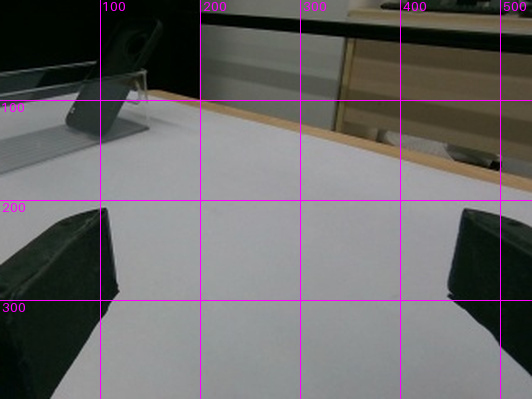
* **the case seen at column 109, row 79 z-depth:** 15.5 inches
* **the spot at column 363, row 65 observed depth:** 56.3 inches
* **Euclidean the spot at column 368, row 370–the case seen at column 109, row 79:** 15.0 inches
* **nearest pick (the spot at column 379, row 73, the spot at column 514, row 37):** the spot at column 514, row 37
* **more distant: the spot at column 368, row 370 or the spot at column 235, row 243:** the spot at column 235, row 243
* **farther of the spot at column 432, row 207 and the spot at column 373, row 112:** the spot at column 373, row 112
